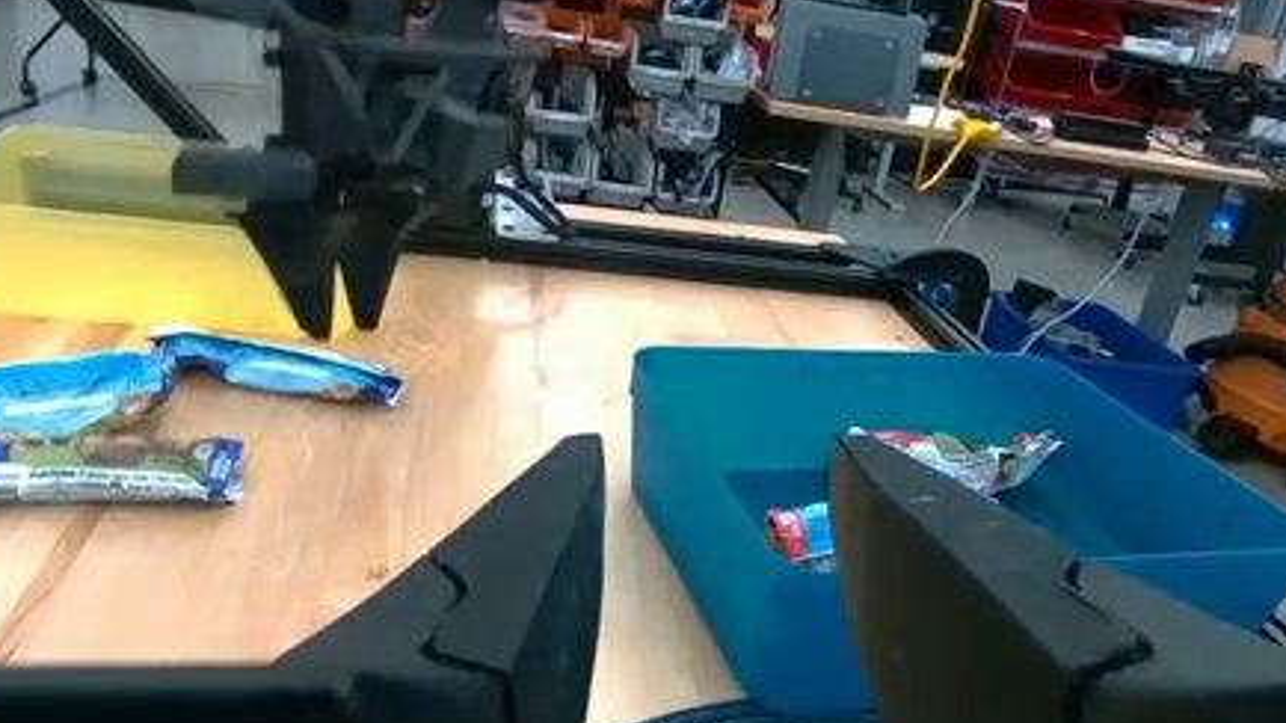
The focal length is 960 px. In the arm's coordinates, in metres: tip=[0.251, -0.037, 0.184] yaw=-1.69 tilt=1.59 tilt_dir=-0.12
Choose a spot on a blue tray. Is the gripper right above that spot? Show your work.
Blue tray: at (745, 410)
Where the gripper would land: below the image
Error right in the image ≈ 0.073 m
Error up in the image ≈ 0.360 m
Image right, in the arm's axes = (cos(yaw), sin(yaw)) = (cos(-1.69), sin(-1.69)) = (-0.119, -0.993)
Image up, in the arm's axes = (-sin(yaw), cos(yaw)) = (0.993, -0.119)
Move = error right × image right + error up × image up = 0.073 × (-0.119, -0.993) + 0.360 × (0.993, -0.119) = (0.349, -0.115) m
New position = tip + move = (0.251, -0.037) + (0.349, -0.115) = (0.600, -0.152) m
Length of the move = √(0.349² + (-0.115)²) = 0.367 m
Lined up (within 0.02 m)? 0.367 ≥ 0.02, so no
